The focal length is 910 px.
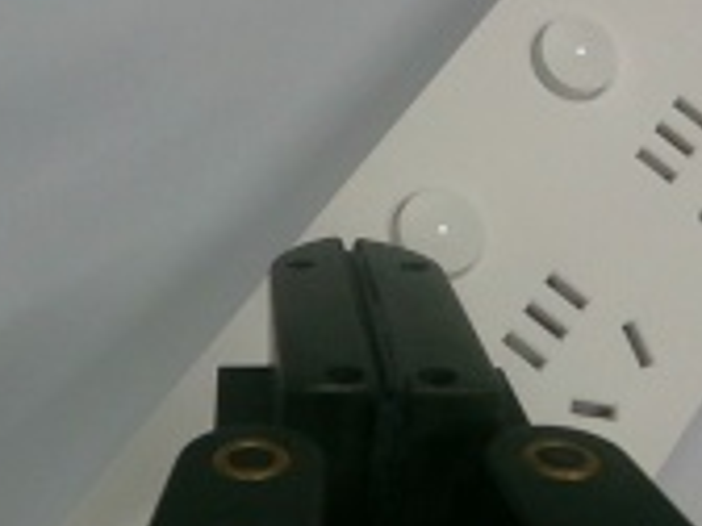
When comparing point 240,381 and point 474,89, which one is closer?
point 240,381

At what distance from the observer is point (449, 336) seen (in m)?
0.093

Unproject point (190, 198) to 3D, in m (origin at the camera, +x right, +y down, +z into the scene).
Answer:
(-0.031, -0.012, 0.174)

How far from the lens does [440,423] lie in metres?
0.082

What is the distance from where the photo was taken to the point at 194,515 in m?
0.068

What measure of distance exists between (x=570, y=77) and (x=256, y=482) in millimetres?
112

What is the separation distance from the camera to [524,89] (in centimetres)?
16.2

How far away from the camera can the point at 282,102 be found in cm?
18.5

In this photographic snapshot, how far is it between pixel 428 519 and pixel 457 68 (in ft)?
0.316

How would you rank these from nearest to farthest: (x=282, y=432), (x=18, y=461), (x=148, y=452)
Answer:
(x=282, y=432), (x=148, y=452), (x=18, y=461)

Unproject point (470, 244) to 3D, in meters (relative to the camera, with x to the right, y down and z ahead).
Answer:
(0.019, -0.003, 0.150)

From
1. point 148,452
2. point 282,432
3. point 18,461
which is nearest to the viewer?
point 282,432

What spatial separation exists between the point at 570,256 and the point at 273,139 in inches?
2.48

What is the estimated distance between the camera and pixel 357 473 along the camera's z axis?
84 mm

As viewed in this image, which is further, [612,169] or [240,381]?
[612,169]

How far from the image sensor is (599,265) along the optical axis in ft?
0.508

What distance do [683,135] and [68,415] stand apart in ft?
0.389

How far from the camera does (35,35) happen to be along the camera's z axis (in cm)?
17.8

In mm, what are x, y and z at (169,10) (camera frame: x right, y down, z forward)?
(-37, -50, 186)

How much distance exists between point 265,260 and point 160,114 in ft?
0.117

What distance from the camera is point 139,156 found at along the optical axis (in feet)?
0.573

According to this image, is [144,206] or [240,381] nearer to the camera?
[240,381]
